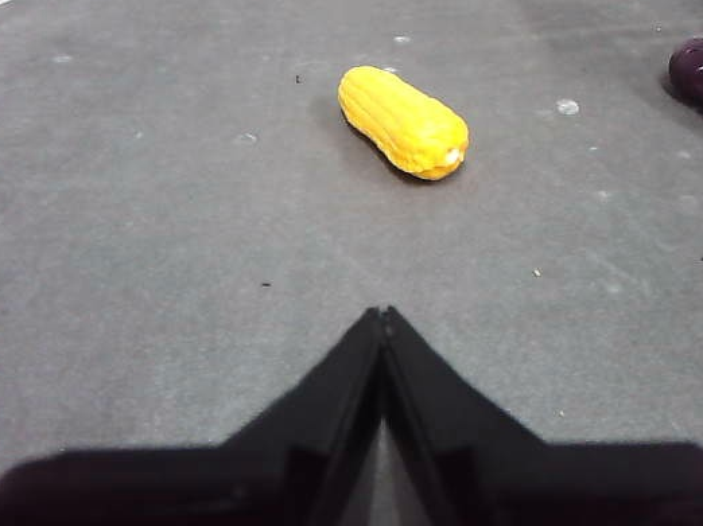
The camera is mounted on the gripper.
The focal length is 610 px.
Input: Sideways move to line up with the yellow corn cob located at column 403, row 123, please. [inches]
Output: It's 0.5 inches right.
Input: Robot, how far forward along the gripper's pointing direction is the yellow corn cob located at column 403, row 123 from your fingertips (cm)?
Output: The yellow corn cob located at column 403, row 123: 24.8 centimeters.
